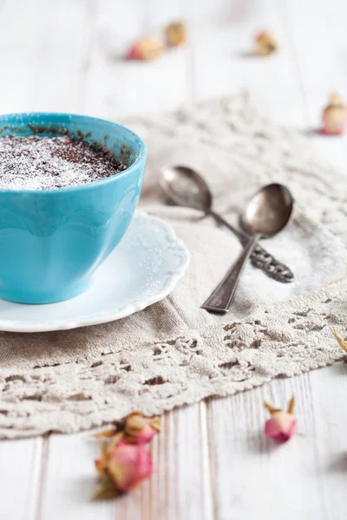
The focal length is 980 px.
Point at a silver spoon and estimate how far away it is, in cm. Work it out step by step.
Position in the image: (202, 200)
Endpoints: (162, 167), (289, 282)
Size in pixels = √((289 − 162)² + (282 − 167)²) = 171 px
Actual size ≈ 9.7 cm
Depth = focal length × actual size / size in pixels = 980 × 9.7 / 171 = 55.6 cm
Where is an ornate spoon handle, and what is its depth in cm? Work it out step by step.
Position in the image: (261, 256)
Endpoints: (211, 211), (290, 282)
Size in pixels = √((290 − 211)² + (282 − 211)²) = 106 px
Actual size ≈ 5.3 cm
Depth = focal length × actual size / size in pixels = 980 × 5.3 / 106 = 49.0 cm
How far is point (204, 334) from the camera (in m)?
0.437
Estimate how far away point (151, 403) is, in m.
0.400
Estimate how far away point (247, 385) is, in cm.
40.9
